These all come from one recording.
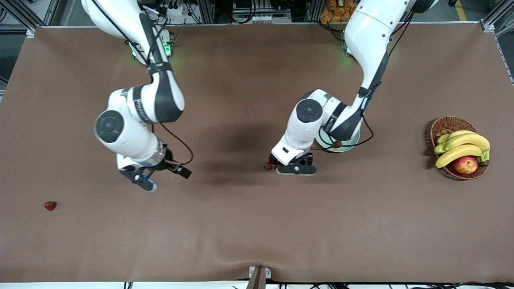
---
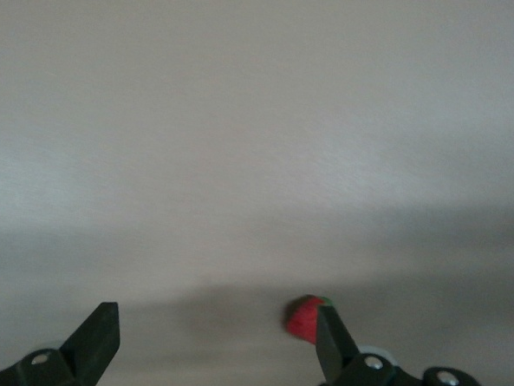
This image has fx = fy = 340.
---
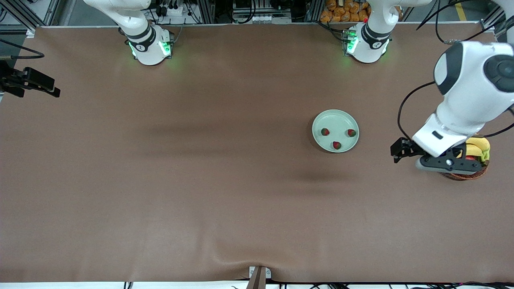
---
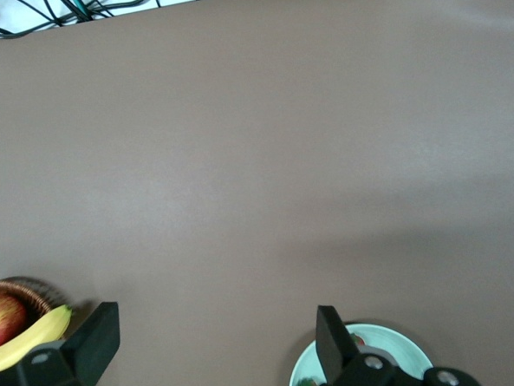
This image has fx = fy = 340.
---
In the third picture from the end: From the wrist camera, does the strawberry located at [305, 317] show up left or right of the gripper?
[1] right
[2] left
[1] right

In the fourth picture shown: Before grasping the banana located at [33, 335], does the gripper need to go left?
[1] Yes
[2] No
[1] Yes

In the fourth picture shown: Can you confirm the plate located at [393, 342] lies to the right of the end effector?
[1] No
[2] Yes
[2] Yes

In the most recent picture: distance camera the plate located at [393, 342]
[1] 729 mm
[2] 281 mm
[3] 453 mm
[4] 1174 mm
[3] 453 mm

